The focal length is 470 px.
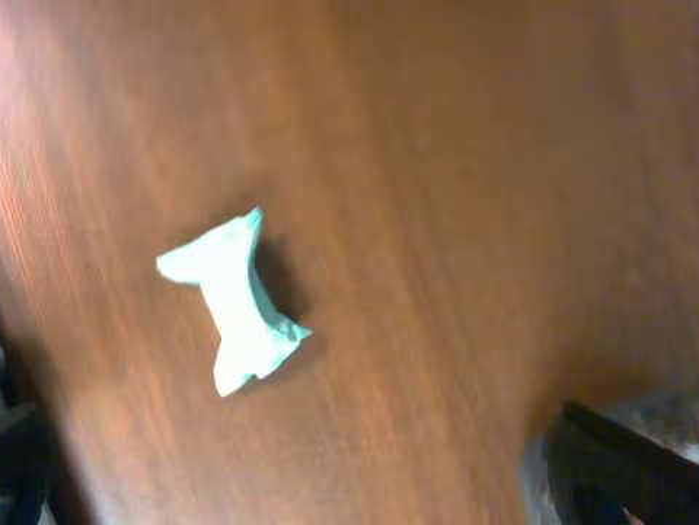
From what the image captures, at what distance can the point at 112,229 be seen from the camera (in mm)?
342

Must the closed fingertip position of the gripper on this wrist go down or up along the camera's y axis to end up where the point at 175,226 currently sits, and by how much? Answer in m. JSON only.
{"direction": "up", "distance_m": 0.061}

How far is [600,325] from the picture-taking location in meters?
0.466

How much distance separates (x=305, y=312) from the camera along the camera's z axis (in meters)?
0.386

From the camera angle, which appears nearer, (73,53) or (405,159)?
(73,53)

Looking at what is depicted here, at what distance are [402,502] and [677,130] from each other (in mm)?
440

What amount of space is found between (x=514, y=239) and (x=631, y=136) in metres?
0.158

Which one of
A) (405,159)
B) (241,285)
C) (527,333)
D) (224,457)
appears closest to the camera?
(241,285)

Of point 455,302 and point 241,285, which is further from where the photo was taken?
point 455,302

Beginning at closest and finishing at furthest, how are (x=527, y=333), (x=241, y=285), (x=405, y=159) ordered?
(x=241, y=285) → (x=405, y=159) → (x=527, y=333)

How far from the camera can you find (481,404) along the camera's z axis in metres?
0.435

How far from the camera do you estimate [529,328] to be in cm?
44.5

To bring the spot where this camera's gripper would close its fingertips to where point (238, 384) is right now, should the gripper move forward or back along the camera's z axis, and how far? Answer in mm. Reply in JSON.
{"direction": "forward", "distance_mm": 260}

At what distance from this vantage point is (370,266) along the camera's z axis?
0.401m

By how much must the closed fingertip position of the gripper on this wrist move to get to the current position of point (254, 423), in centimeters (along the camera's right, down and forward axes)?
(-7.0, 9.7, 28.3)

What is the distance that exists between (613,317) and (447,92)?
0.266m

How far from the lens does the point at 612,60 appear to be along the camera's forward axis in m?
0.458

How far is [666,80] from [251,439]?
0.509 m

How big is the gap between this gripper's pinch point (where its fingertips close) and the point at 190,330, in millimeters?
292

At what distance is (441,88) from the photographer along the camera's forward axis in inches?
16.22

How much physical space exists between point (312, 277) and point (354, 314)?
0.156 feet

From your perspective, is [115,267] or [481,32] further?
[481,32]

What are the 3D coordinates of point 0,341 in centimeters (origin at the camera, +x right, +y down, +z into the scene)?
(-25.3, 5.8, 32.3)

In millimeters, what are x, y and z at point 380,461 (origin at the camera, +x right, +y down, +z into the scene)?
(26, 172, 410)

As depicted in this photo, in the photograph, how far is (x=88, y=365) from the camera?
1.119 ft

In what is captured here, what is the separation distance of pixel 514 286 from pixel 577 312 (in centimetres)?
7.2

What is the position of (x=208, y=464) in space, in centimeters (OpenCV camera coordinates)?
(-11.3, 16.1, 36.9)
